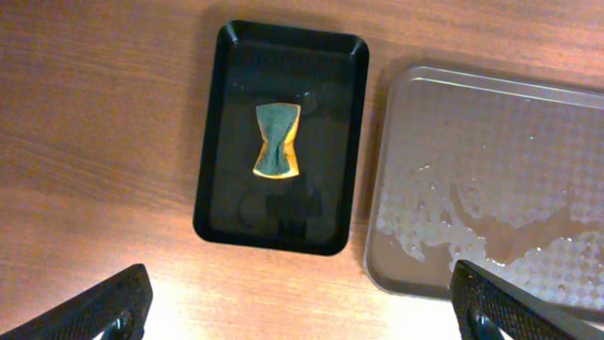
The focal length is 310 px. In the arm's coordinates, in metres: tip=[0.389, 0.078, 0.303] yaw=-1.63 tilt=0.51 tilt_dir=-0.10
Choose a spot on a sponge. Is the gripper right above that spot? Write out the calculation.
Sponge: pixel (277, 114)
Where the gripper would land: (298, 208)
Offset right in the picture ≈ -0.025 m
Offset up in the picture ≈ 0.117 m
Picture right, in the arm's axes = (cos(yaw), sin(yaw)) = (cos(-1.63), sin(-1.63)) = (-0.059, -0.998)
Picture up, in the arm's axes = (-sin(yaw), cos(yaw)) = (0.998, -0.059)
Move = offset right · picture right + offset up · picture up = -0.025 · (-0.059, -0.998) + 0.117 · (0.998, -0.059) = (0.118, 0.018) m
Goal = tip + move = (0.389, 0.078) + (0.118, 0.018) = (0.507, 0.096) m
Distance to move = √(0.118² + 0.018²) = 0.119 m
Lined up (within 0.02 m)? 0.119 ≥ 0.02, so no
